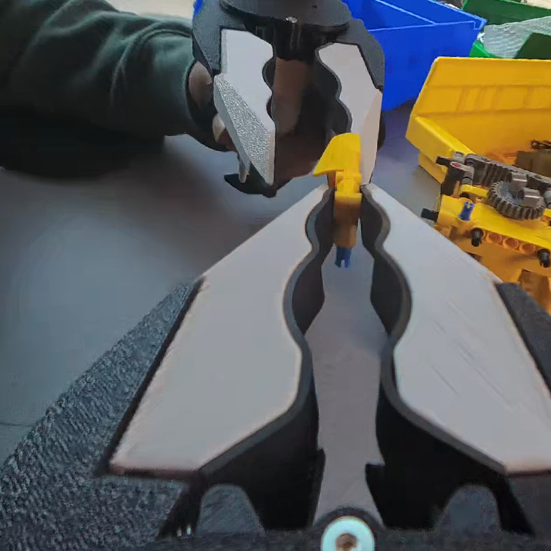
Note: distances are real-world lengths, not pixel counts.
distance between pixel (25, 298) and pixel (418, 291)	252 mm.
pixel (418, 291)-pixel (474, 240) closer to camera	Pixel (418, 291).
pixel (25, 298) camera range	286 mm.
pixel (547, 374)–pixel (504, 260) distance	163 mm.
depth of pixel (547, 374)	71 mm.
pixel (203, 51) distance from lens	219 mm.
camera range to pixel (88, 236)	328 mm.
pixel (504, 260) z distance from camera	217 mm.
